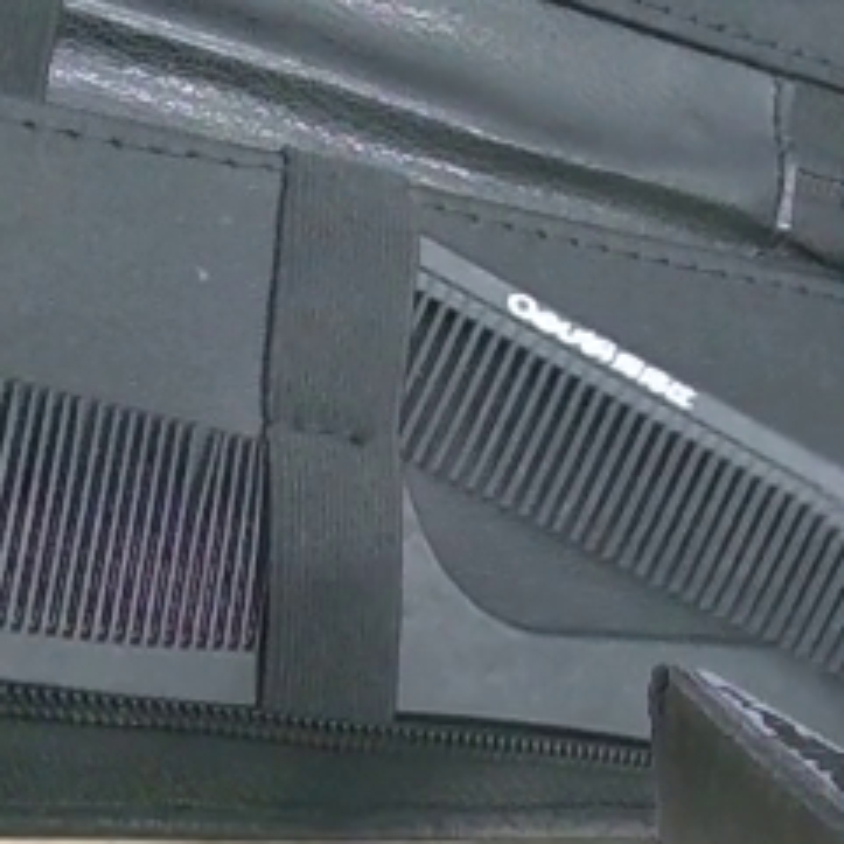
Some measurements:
How wide is the strap, so I know how far to open the claw, in cm?
Answer:
1.7
Guess the length of the strap. Give it in cm.
Answer:
7.5
